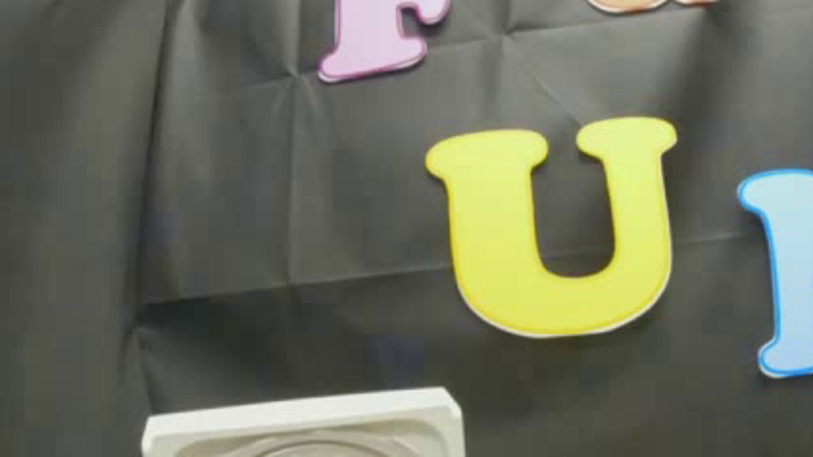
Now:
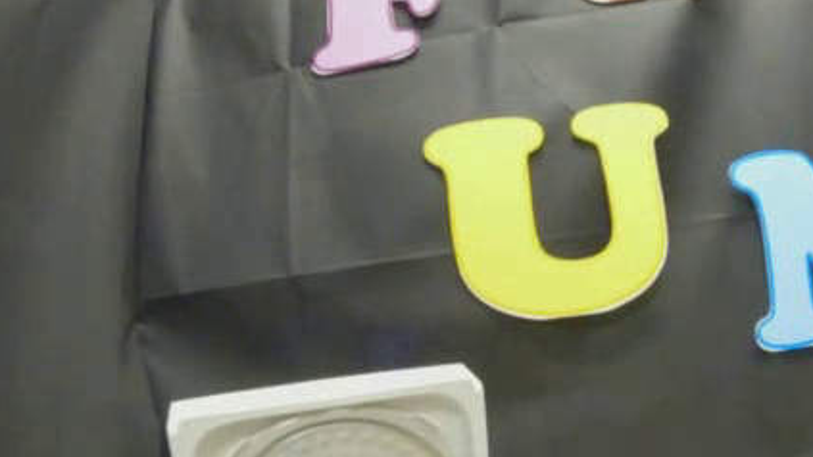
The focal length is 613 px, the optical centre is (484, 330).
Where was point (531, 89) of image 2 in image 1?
[537, 101]
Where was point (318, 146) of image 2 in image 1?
[321, 155]
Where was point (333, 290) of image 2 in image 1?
[331, 301]
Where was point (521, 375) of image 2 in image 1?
[515, 393]
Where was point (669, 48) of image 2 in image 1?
[681, 61]
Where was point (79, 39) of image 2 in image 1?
[88, 41]
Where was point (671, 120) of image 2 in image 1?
[680, 135]
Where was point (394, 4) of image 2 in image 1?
[403, 11]
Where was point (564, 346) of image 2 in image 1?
[560, 366]
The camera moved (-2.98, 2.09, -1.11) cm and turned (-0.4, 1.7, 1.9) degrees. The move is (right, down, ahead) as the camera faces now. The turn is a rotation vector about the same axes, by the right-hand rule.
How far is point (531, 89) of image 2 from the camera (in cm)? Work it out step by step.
In image 1: (537, 101)
Lens distortion: too large to triangulate
Depth: about 86.9 cm
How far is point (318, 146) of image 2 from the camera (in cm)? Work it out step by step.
In image 1: (321, 155)
Lens distortion: too large to triangulate
Depth: about 91.2 cm
